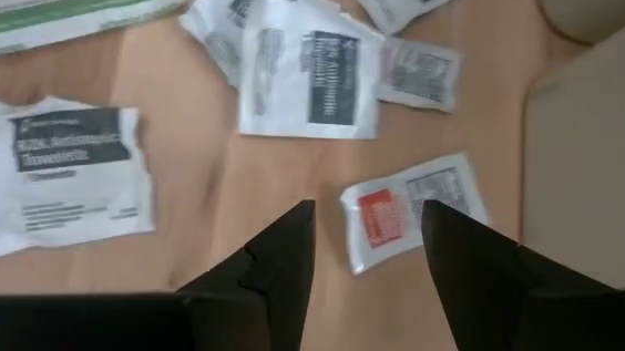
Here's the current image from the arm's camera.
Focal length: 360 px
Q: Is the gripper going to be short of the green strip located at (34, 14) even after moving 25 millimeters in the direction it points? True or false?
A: True.
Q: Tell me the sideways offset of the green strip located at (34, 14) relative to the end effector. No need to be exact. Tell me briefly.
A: 117 millimeters to the left, approximately.
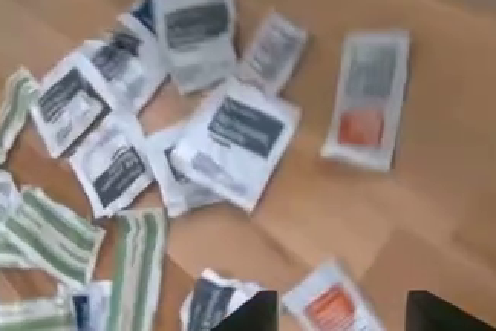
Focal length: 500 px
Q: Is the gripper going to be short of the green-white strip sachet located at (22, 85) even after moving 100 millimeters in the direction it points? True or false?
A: True.
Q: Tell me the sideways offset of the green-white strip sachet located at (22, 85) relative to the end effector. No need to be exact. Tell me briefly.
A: 202 millimeters to the left, approximately.
